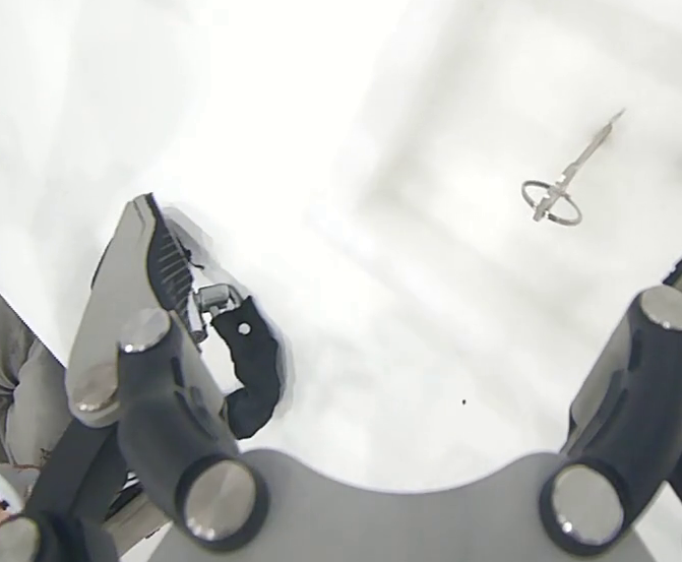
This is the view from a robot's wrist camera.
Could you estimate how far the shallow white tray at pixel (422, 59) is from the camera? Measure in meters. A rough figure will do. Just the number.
0.17
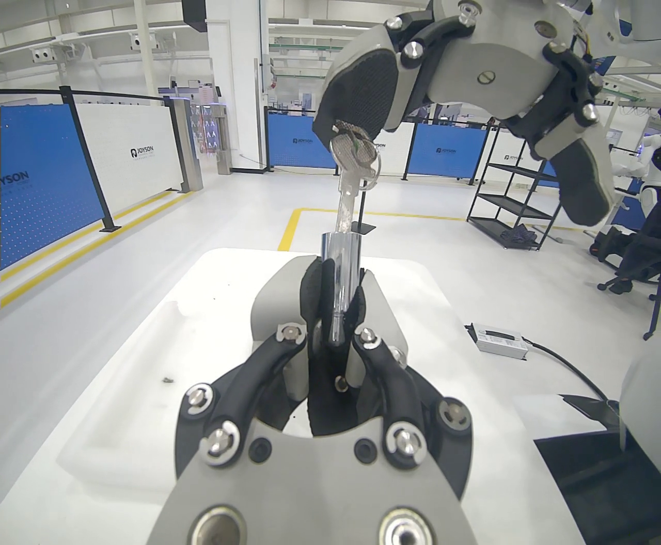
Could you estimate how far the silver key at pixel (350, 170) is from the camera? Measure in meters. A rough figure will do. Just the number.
0.12
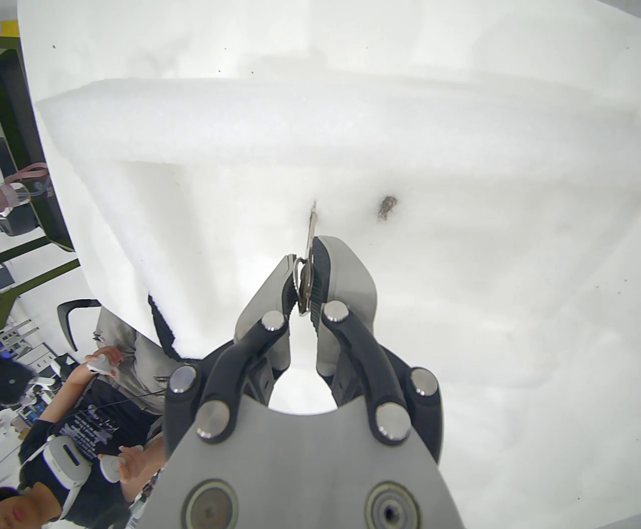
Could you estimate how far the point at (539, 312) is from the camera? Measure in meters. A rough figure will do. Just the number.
0.16
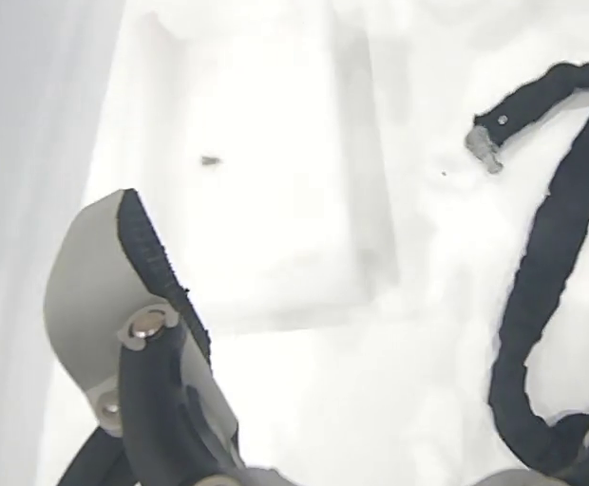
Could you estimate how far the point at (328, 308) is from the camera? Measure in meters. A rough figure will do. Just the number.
0.31
